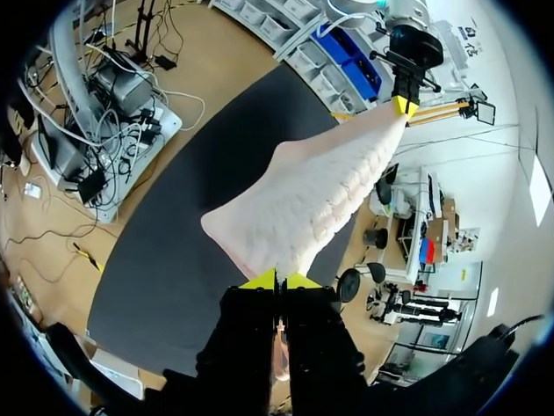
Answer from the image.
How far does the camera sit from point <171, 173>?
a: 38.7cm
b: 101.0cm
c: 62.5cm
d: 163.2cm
a
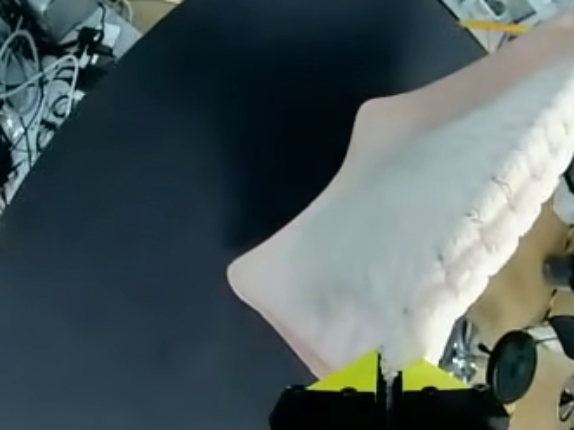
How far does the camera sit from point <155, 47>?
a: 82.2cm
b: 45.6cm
b
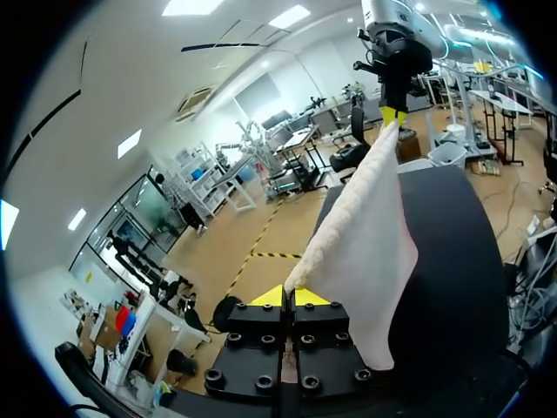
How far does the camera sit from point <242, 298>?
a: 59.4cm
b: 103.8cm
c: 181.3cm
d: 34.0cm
c
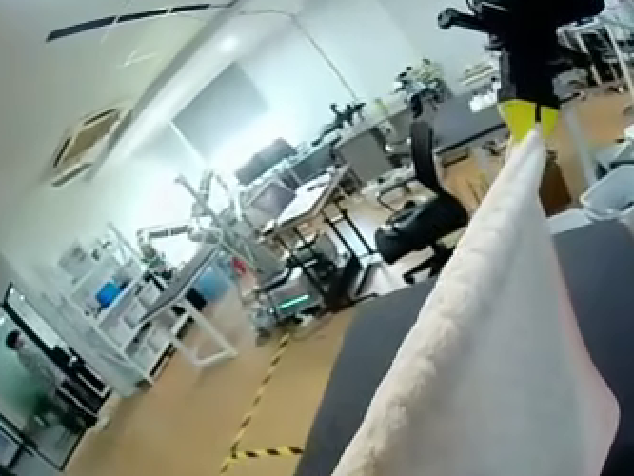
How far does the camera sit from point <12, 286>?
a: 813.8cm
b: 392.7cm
b
